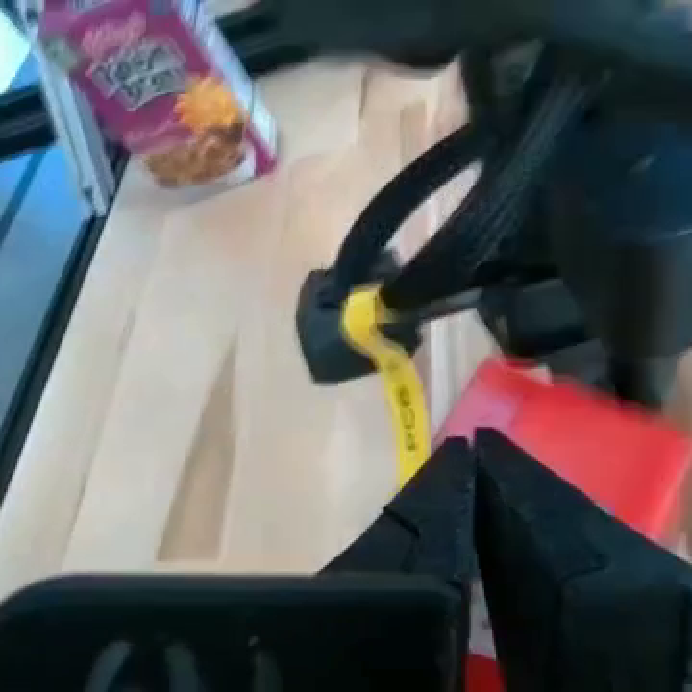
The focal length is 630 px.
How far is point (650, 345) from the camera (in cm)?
12.6
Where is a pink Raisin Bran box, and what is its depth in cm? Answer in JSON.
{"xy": [141, 50], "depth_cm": 32.8}
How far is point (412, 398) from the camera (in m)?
0.18
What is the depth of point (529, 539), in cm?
6.9
